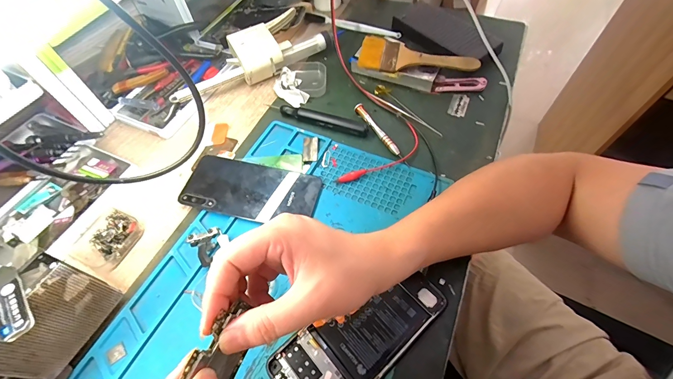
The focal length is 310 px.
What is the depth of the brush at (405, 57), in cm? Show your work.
Opposite edges: (360, 47), (479, 68)
Actual size across the view ≈ 16.9 cm
Size in pixels = √((479 − 360)² + (68 − 47)²) = 121 px
Depth = focal length × actual size ÷ size in pixels = 310 × 16.9 ÷ 121 = 43.3 cm
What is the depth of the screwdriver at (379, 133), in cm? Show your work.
Opposite edges: (356, 105), (400, 157)
Actual size across the view ≈ 8.8 cm
Size in pixels = √((400 − 356)² + (157 − 105)²) = 68 px
Depth = focal length × actual size ÷ size in pixels = 310 × 8.8 ÷ 68 = 40.1 cm
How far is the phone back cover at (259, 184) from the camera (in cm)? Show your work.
Opposite edges: (188, 179), (316, 205)
Actual size across the view ≈ 15.2 cm
Size in pixels = √((316 − 188)² + (205 − 179)²) = 131 px
Depth = focal length × actual size ÷ size in pixels = 310 × 15.2 ÷ 131 = 36.0 cm
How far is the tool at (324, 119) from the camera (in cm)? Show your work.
Opposite edges: (279, 109), (368, 131)
Actual size across the view ≈ 12.3 cm
Size in pixels = √((368 − 279)² + (131 − 109)²) = 92 px
Depth = focal length × actual size ÷ size in pixels = 310 × 12.3 ÷ 92 = 41.4 cm
